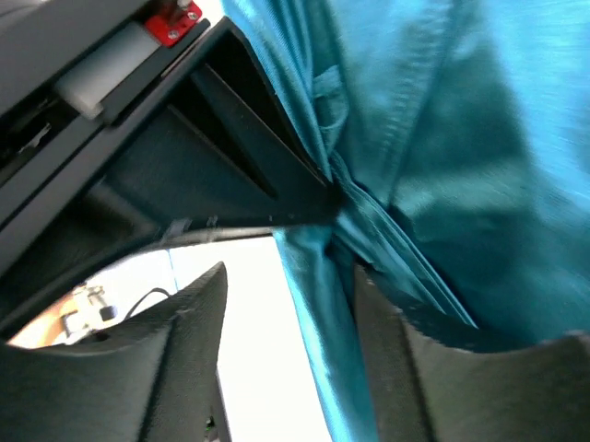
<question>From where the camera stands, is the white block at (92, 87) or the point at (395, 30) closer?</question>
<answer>The white block at (92, 87)</answer>
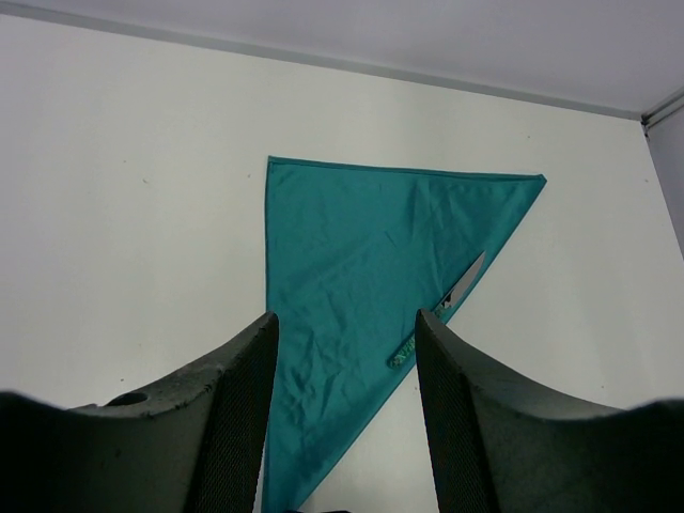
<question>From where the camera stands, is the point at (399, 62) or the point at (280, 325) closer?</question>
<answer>The point at (280, 325)</answer>
